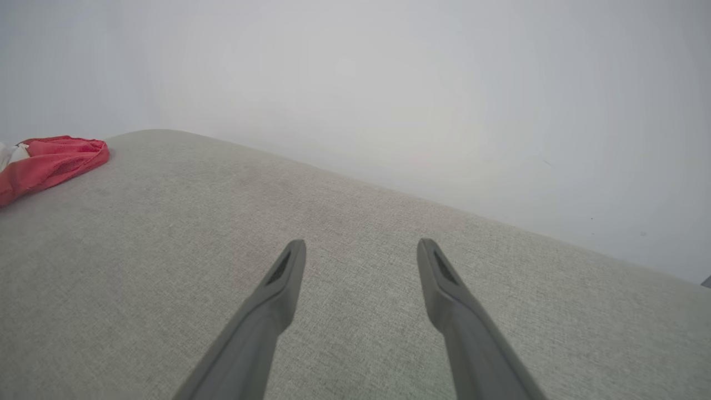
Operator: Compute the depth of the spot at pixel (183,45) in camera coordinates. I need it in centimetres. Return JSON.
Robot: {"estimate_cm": 58.1}
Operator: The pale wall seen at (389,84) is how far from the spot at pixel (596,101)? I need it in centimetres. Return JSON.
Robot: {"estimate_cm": 26.1}
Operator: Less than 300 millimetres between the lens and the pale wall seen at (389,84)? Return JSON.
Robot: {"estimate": false}
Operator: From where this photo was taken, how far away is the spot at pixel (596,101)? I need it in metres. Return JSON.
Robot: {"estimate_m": 0.309}
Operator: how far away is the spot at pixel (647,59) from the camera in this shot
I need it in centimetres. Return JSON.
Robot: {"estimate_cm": 27.0}
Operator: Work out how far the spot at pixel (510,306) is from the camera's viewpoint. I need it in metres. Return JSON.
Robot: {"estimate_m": 0.208}
